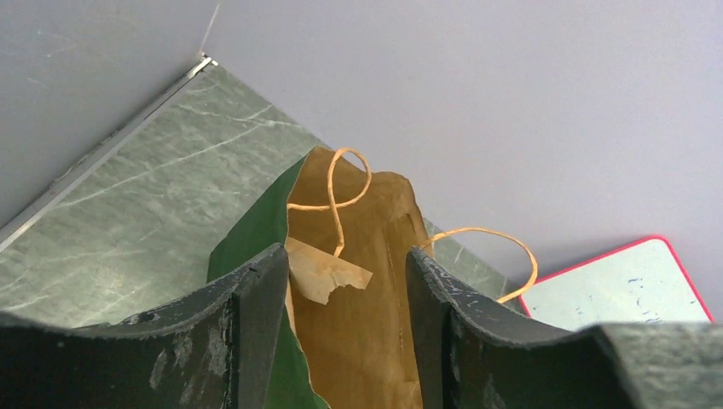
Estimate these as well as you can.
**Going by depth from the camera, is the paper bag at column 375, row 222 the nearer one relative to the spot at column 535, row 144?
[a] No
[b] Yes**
[b] Yes

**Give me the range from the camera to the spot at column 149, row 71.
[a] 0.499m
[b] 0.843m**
[a] 0.499m

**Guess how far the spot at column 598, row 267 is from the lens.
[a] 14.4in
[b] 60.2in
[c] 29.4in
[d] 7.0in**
[c] 29.4in

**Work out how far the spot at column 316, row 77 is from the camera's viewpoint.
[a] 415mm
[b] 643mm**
[b] 643mm

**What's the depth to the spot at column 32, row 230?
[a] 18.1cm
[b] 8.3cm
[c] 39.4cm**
[c] 39.4cm

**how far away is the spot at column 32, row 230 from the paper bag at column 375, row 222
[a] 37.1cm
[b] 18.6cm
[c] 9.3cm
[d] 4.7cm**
[a] 37.1cm

